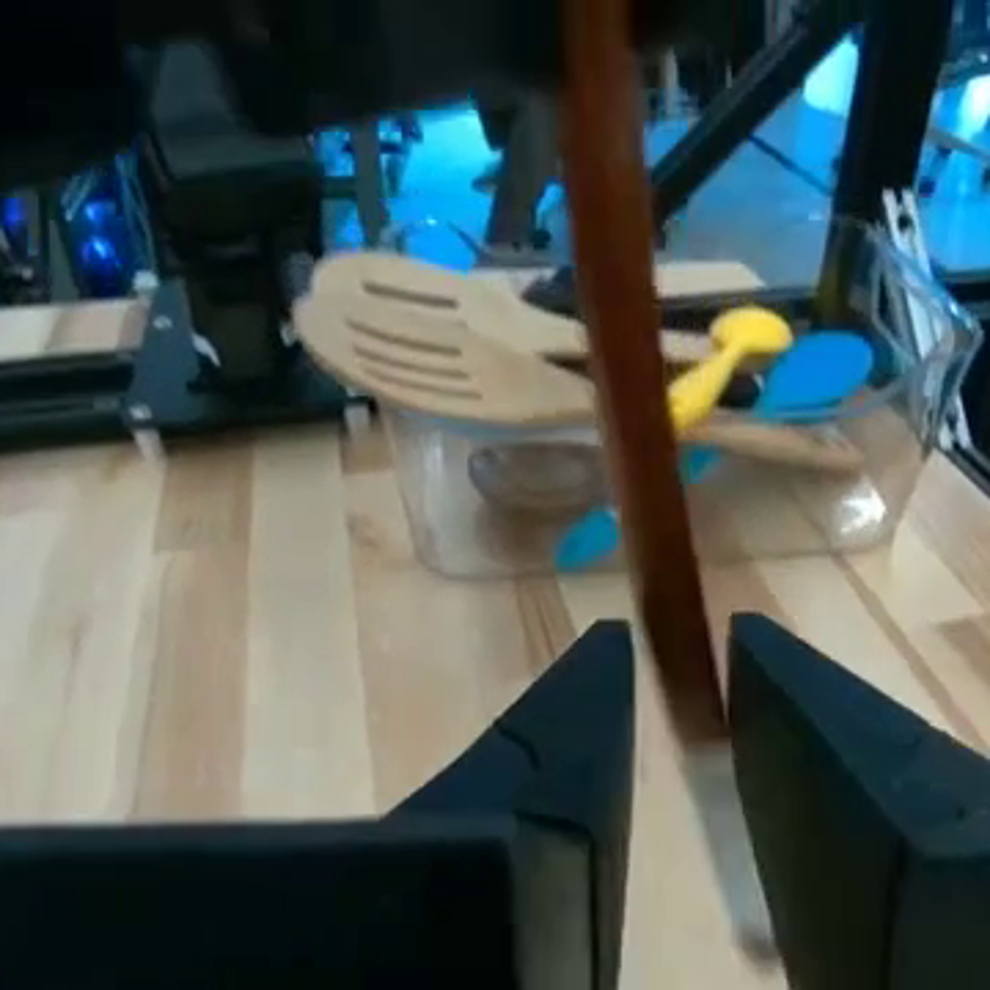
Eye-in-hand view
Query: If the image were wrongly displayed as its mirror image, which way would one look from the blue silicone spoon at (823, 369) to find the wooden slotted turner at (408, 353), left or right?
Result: Right
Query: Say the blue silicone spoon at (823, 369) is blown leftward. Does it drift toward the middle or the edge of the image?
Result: The middle
